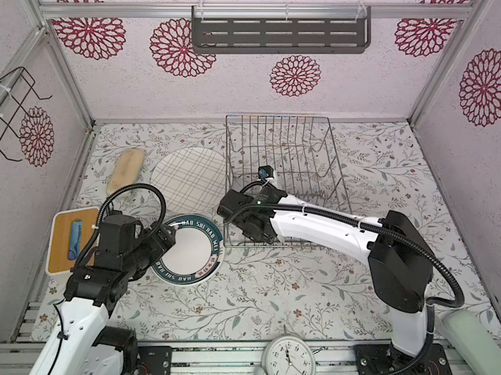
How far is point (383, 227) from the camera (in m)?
0.510
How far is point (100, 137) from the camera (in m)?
1.191
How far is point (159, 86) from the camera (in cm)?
116.1
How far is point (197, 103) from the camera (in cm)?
122.4
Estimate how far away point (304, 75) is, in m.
1.151
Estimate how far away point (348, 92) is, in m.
1.206
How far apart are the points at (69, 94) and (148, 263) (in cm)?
70.4
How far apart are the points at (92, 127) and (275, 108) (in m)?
0.671
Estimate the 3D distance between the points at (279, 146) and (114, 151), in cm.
55.2
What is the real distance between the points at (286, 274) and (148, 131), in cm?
67.1
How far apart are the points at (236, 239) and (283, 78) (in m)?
0.555
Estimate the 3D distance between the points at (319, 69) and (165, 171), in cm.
59.7
